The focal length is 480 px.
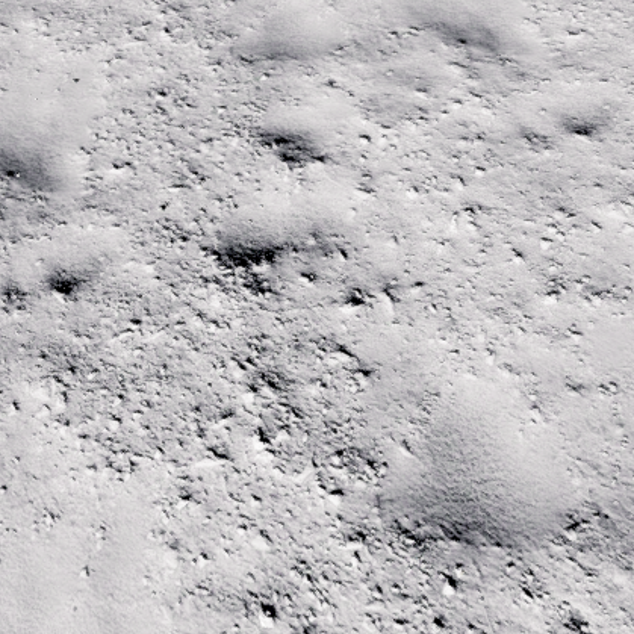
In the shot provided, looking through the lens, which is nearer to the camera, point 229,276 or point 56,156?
point 229,276

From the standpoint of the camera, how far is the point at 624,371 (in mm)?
2915

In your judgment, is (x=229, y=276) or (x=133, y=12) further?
(x=133, y=12)

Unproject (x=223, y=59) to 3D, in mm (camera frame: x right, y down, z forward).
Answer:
(-877, -2412, 4525)

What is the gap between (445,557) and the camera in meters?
2.58

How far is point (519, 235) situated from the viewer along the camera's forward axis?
339 centimetres

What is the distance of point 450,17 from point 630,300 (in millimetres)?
3103

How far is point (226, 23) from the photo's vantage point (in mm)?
4760

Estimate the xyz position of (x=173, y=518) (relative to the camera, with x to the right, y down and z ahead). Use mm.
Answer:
(-824, 1154, 2801)

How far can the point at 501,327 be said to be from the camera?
123 inches

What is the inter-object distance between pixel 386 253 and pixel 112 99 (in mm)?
3002

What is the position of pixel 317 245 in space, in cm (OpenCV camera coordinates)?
(0, -52, 353)

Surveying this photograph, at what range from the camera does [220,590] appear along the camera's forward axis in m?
2.61

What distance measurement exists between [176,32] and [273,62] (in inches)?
45.2

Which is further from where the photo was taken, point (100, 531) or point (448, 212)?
point (448, 212)

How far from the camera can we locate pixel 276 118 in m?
4.13

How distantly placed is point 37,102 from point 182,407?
3.45 metres

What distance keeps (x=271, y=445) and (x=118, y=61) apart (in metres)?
4.03

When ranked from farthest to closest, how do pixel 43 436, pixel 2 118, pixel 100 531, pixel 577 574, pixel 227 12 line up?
pixel 227 12
pixel 2 118
pixel 43 436
pixel 100 531
pixel 577 574

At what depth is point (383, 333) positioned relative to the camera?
10.4ft

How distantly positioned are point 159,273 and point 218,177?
0.94 m

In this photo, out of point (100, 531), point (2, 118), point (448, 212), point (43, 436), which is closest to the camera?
point (100, 531)

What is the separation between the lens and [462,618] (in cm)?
246
